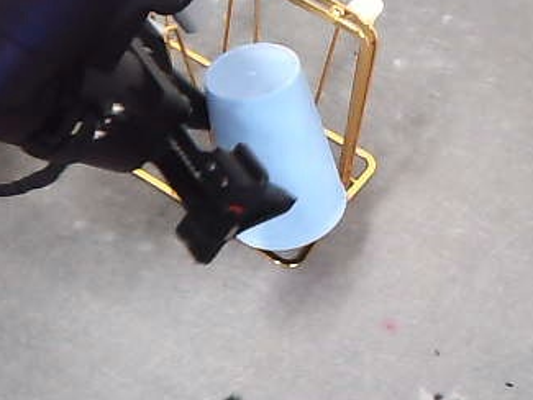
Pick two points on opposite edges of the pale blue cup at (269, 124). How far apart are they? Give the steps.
Real size ≈ 12.8 cm
Opposite edges: (250, 45), (299, 246)
Size in the image = √((299 - 250)² + (246 - 45)²) = 207 px
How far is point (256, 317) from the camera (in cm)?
49.6
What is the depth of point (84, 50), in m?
0.284
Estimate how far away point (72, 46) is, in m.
0.278
